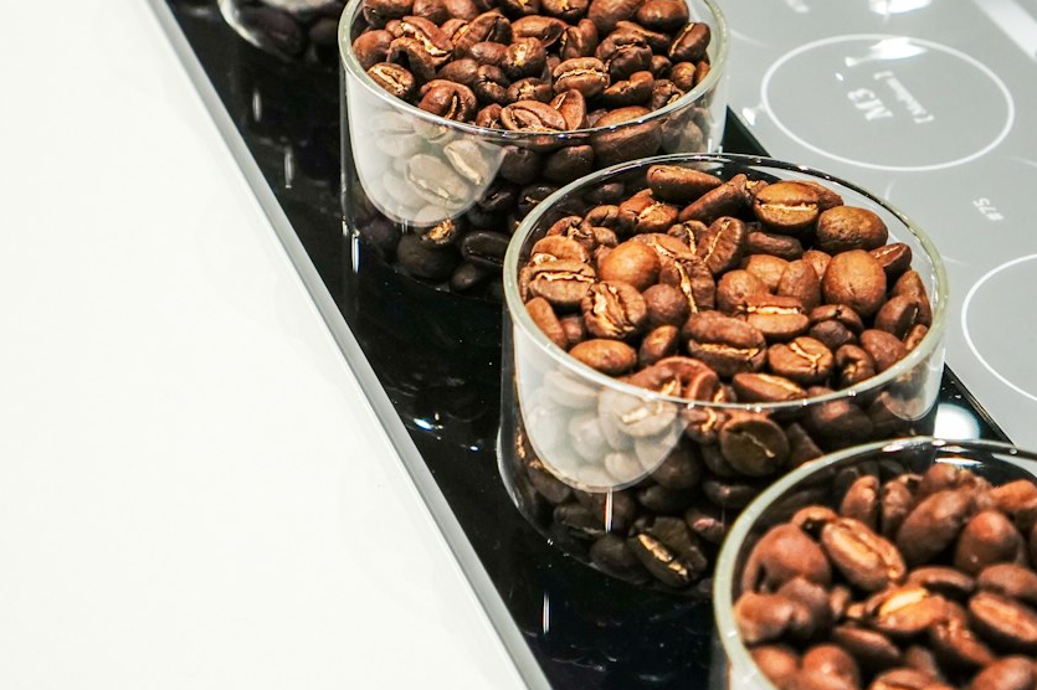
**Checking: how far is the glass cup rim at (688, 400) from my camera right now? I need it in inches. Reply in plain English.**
Roughly 18.9 in.

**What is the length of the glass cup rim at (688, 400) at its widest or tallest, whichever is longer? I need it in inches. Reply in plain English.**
2.7 in end to end.

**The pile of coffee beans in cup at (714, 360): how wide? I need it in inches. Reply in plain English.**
Around 2.9 in across.

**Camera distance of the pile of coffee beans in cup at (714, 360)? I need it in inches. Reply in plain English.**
Depth: 19.3 in.

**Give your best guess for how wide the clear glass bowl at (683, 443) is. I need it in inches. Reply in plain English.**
The clear glass bowl at (683, 443): about 2.6 in.

